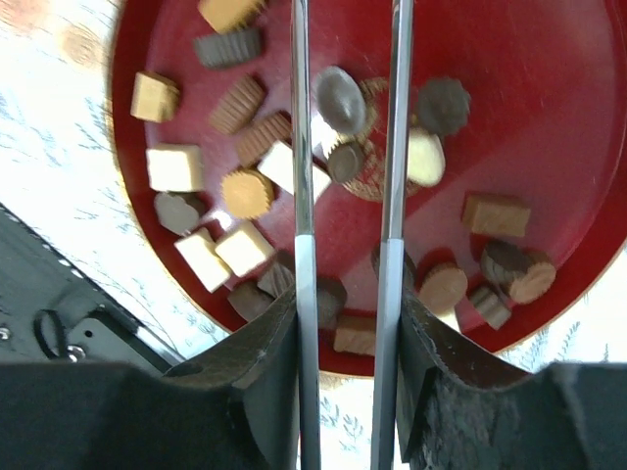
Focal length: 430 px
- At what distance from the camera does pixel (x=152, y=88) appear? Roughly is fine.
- About 233 millimetres.
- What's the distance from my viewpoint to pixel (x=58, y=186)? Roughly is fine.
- About 282 millimetres.
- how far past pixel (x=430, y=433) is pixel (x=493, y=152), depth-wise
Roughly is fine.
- About 169 millimetres.
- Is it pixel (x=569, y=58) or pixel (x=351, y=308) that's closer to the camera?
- Pixel (x=569, y=58).
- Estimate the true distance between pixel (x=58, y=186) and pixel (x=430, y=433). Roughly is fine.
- About 284 millimetres.
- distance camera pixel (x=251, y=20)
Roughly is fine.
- About 224 millimetres.
